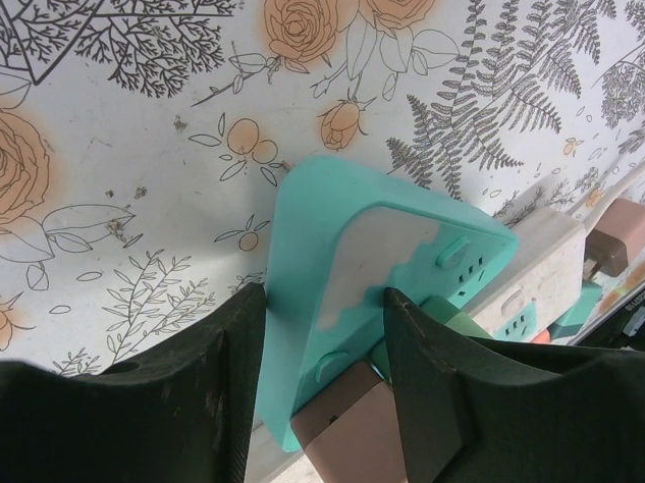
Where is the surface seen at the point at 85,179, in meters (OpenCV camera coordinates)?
(-0.073, -0.019, 0.121)

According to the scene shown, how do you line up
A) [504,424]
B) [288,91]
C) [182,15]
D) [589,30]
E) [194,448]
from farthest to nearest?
1. [589,30]
2. [288,91]
3. [182,15]
4. [194,448]
5. [504,424]

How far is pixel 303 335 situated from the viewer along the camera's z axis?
0.447 ft

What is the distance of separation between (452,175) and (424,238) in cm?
7.3

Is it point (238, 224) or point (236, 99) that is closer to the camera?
point (236, 99)

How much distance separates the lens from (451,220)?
145 mm

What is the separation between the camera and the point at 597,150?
0.25 metres

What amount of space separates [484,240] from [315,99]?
0.09m

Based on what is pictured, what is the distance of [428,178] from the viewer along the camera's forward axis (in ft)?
0.63

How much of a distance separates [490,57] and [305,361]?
0.15m

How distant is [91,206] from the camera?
0.12 metres

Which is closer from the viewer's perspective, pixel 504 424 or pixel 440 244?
pixel 504 424

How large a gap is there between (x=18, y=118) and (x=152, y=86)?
0.04 m

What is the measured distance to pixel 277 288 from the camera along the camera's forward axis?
14.1cm

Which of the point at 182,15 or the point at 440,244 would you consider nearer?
the point at 182,15

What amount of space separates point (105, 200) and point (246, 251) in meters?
0.06

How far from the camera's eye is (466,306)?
0.22 meters

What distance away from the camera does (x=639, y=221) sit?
278mm

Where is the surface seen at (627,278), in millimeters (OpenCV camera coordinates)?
(298, 36, 389)

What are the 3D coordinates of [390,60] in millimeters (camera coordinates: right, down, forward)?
(26, -69, 152)

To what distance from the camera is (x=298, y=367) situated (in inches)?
5.67

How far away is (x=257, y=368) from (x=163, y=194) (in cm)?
6.6

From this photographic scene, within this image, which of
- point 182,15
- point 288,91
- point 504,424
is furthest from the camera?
point 288,91
